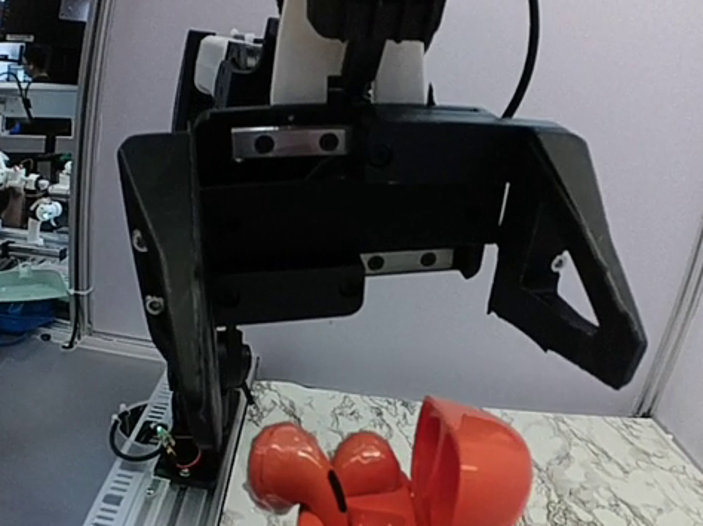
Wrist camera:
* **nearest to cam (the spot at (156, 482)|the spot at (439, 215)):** spot at (439, 215)
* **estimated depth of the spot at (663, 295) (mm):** 807
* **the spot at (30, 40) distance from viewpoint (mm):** 682
